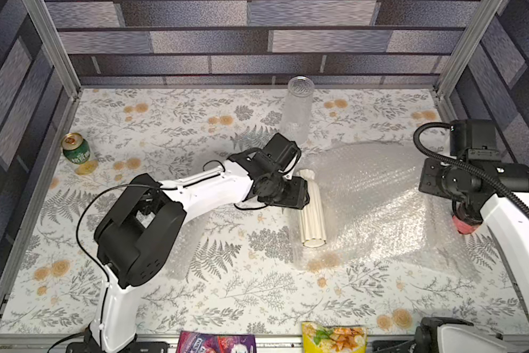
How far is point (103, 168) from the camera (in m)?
1.047
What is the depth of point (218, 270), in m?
0.874
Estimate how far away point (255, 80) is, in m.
1.269
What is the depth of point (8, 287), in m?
0.883
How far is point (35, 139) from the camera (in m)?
1.055
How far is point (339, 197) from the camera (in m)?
0.955
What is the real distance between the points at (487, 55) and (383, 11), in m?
0.309
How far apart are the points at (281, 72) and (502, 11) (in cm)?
61.1
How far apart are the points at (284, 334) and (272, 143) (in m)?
0.398
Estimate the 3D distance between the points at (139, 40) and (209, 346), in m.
0.815
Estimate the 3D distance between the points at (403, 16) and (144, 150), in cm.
82.3
